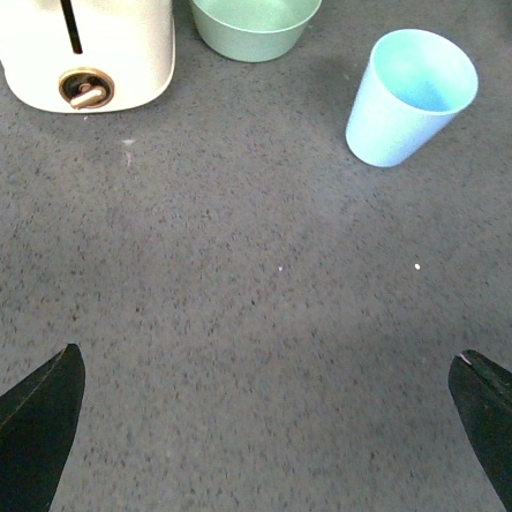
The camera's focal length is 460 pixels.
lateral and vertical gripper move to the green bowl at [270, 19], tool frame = right 37mm, then up 57mm
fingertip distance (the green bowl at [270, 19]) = 414mm
